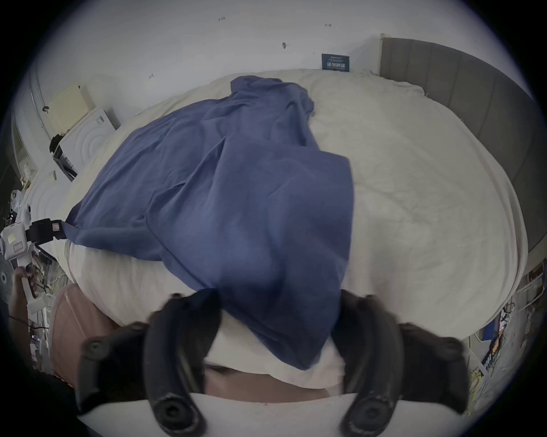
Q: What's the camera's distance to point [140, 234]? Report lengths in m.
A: around 0.209m
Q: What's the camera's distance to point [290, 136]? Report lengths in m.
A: around 0.206m
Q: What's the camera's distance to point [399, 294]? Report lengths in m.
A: around 0.097m
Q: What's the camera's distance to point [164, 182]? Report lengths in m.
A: around 0.197m
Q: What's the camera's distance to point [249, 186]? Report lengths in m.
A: around 0.201m
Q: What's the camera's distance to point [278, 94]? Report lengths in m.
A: around 0.281m
